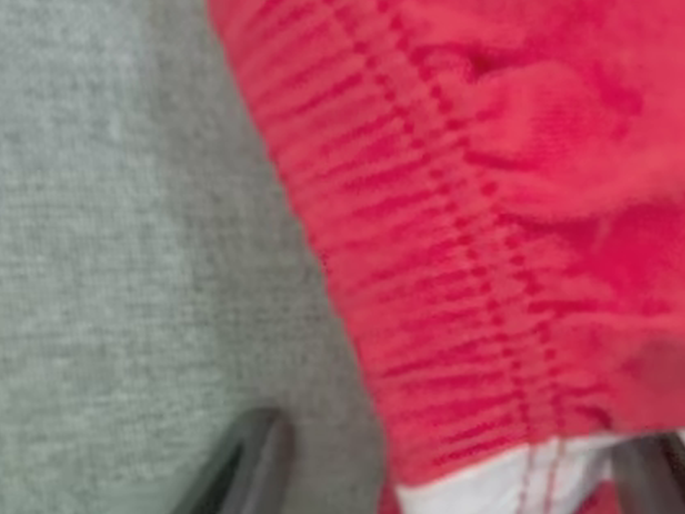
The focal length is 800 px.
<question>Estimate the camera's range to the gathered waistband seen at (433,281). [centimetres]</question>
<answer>Depth: 8.5 centimetres.</answer>
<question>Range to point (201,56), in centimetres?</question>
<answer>Around 10.2 centimetres.</answer>
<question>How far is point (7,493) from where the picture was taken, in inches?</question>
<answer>Its depth is about 3.5 inches.</answer>
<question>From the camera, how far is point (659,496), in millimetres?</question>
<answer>Somewhere near 79 millimetres.</answer>
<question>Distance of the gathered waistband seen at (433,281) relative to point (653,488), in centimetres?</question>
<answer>Best guess: 3.2 centimetres.</answer>
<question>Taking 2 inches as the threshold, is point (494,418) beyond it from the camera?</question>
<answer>yes</answer>
